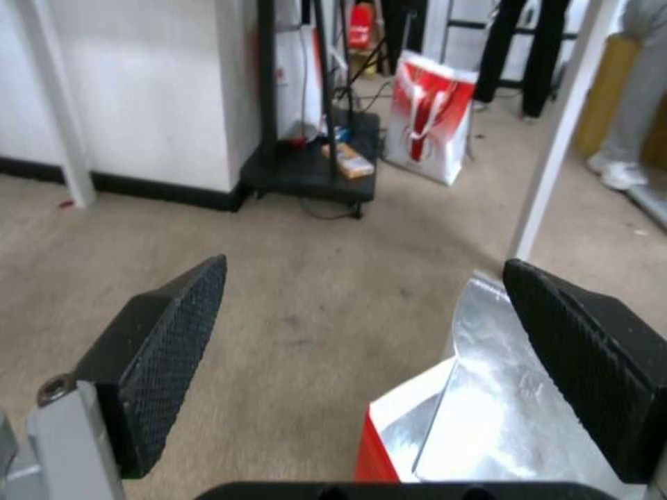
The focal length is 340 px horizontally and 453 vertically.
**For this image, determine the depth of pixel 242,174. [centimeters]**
103.6 cm.

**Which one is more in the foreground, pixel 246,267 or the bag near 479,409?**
It looks like the bag near 479,409 is nearer.

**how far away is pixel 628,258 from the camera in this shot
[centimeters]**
Estimated at 101.3 cm.

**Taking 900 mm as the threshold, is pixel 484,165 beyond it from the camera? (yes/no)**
Yes

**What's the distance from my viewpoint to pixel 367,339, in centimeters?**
70.8 cm or so.

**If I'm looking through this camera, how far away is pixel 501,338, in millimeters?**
Approximately 345 mm.

